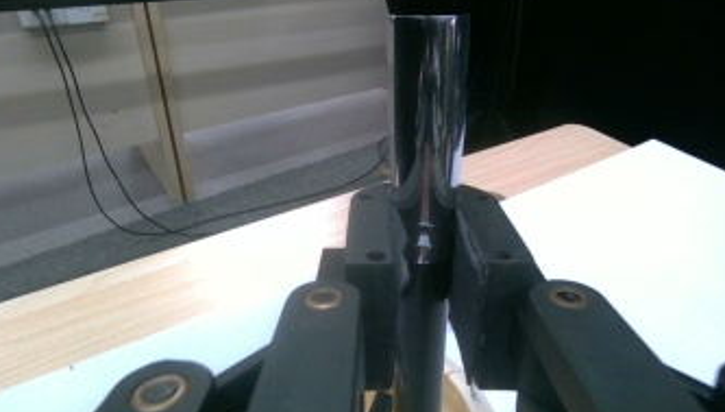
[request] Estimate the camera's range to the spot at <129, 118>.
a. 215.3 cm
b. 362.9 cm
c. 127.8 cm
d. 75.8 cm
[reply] c
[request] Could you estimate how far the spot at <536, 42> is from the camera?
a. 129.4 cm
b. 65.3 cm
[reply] a
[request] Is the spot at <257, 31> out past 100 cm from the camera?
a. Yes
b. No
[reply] a
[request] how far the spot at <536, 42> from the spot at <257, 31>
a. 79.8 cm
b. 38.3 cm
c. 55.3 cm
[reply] a
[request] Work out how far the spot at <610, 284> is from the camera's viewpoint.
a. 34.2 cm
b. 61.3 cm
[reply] a
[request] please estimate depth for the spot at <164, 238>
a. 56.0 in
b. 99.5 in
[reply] a
